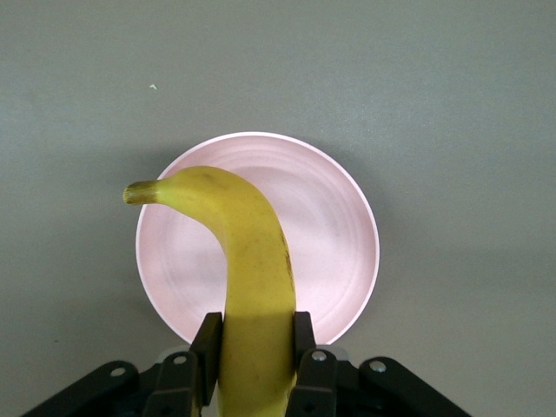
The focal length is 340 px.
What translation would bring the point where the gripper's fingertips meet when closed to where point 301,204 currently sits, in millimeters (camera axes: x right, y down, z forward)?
(28, -64, 116)

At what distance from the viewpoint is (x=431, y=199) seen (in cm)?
28.2

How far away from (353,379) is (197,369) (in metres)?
0.053

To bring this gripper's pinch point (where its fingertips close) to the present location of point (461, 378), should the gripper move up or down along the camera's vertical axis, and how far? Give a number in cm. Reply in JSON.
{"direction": "down", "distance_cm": 9.8}

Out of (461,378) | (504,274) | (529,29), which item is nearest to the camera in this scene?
(529,29)

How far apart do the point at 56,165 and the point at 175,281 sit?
14.5 cm

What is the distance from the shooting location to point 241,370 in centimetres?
12.4

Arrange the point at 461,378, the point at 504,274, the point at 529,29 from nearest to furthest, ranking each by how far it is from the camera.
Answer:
the point at 529,29
the point at 504,274
the point at 461,378

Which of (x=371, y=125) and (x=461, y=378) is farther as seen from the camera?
(x=461, y=378)

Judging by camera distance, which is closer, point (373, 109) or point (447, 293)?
point (373, 109)

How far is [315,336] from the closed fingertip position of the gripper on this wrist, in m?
0.146

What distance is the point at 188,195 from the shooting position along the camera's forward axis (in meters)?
0.180

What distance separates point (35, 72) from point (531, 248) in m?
0.446

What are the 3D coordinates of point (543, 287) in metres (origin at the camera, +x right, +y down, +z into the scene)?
(0.231, 0.069, 0.292)

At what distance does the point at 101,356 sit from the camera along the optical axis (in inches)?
12.85

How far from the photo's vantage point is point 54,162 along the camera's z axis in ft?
0.958

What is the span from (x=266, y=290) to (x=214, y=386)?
44 millimetres

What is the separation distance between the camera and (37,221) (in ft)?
0.995

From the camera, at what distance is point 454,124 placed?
270 mm

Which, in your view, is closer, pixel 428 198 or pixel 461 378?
pixel 428 198

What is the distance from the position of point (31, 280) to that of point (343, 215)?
0.970 feet

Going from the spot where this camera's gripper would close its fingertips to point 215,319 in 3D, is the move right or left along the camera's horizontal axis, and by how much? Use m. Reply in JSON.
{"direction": "left", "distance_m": 0.018}

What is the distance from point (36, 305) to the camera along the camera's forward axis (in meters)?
0.319

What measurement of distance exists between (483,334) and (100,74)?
1.325 feet

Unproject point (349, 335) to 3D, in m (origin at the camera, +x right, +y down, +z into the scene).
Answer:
(0.064, 0.116, 0.309)

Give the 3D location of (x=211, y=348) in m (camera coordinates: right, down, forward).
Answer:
(-0.027, 0.055, 0.133)

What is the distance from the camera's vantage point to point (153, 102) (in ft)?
0.914
